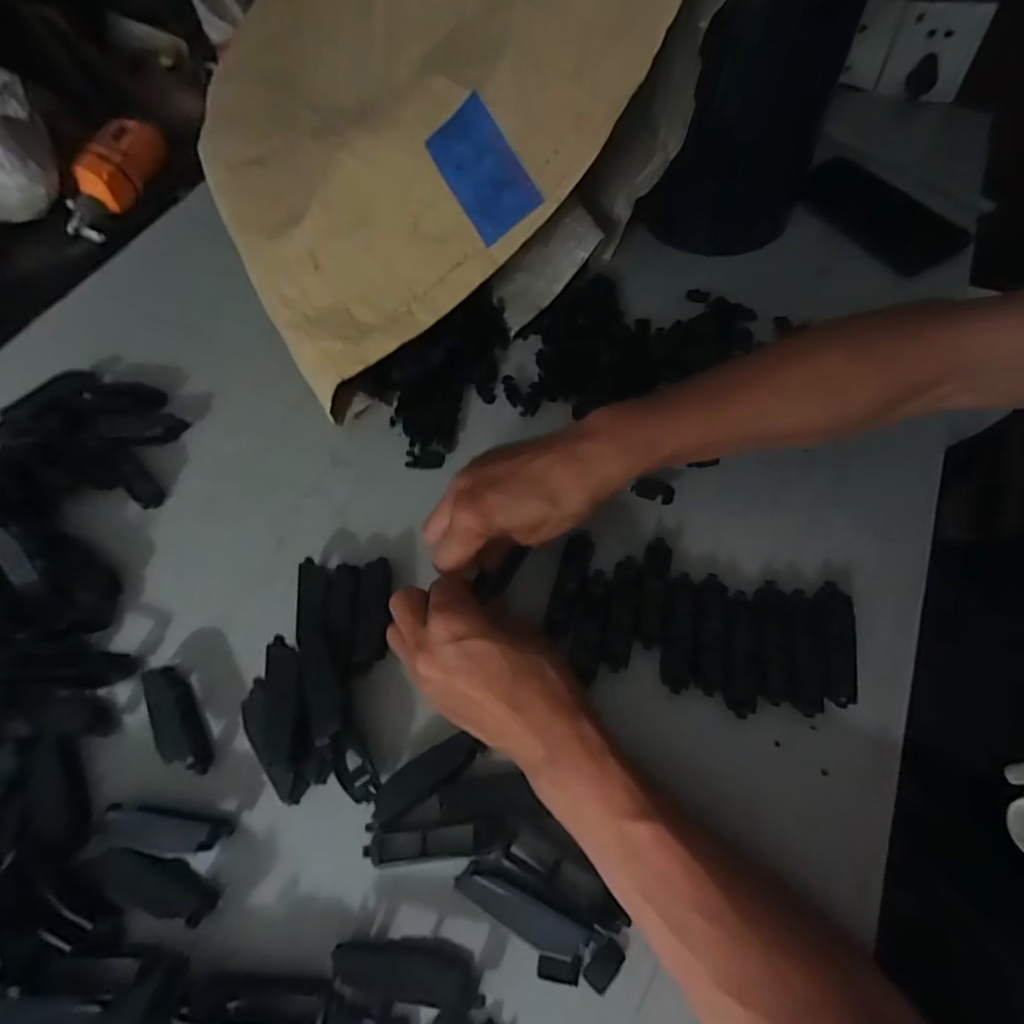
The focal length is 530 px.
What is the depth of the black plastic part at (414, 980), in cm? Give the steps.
Opposite edges: (332, 968), (479, 978)
Real size ≈ 7.1 cm
Size in the image = √((479 - 332)² + (978 - 968)²) = 147 px
Depth = focal length · real size / size in the image = 530 · 7.1 / 147 = 25.6 cm
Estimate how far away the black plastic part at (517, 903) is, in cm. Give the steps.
Opposite edges: (461, 872), (583, 952)
Real size ≈ 7.2 cm
Size in the image = √((583 - 461)² + (952 - 872)²) = 146 px
Depth = focal length · real size / size in the image = 530 · 7.2 / 146 = 26.1 cm
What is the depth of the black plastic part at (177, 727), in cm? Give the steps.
Opposite edges: (165, 666), (196, 774)
Real size ≈ 6.7 cm
Size in the image = √((196 - 165)² + (774 - 666)²) = 112 px
Depth = focal length · real size / size in the image = 530 · 6.7 / 112 = 31.7 cm
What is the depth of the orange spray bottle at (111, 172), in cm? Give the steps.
Opposite edges: (153, 124), (67, 233)
Real size ≈ 33.0 cm
Size in the image = √((153 - 67)² + (233 - 124)²) = 139 px
Depth = focal length · real size / size in the image = 530 · 33.0 / 139 = 125.8 cm
